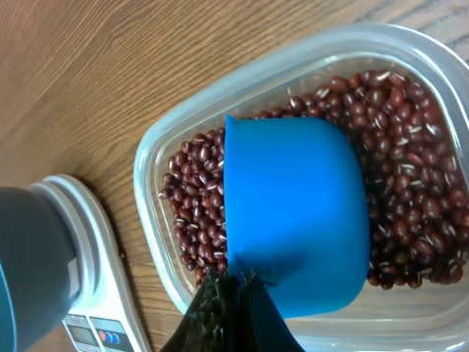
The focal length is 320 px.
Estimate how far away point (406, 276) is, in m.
0.13
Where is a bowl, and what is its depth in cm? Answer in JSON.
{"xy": [438, 318], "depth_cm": 10.6}
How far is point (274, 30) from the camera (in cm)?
18.8
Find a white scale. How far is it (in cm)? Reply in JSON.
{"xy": [102, 321], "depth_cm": 33.7}
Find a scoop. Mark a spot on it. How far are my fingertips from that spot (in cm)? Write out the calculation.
Where the fingertips would meet: pixel (240, 290), depth ≈ 9.5 cm
Scoop: pixel (295, 192), depth ≈ 10.8 cm
Forward = object depth − fingertip depth = 10.8 − 9.5 = 1.3 cm
Right of the fingertips ≈ 1.9 cm
Down from the fingertips ≈ -2.9 cm
Distance = √(forward² + right² + down²) = √(1.3² + 1.9² + (-2.9)²) = 3.7 cm
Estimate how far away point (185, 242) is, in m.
0.17
